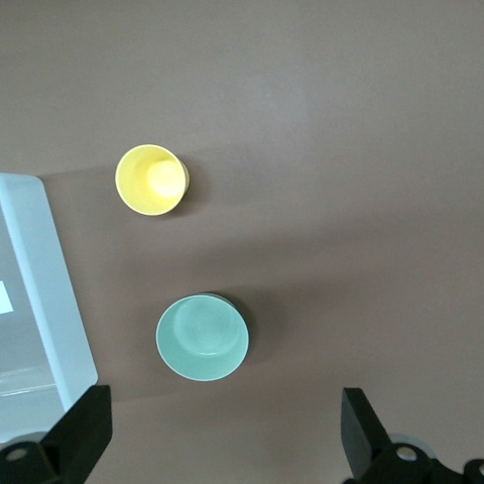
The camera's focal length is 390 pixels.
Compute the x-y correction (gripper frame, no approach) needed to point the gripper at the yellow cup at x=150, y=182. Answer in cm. left 12.3, then up 11.5
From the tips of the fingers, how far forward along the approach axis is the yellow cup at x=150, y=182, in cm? 35.3
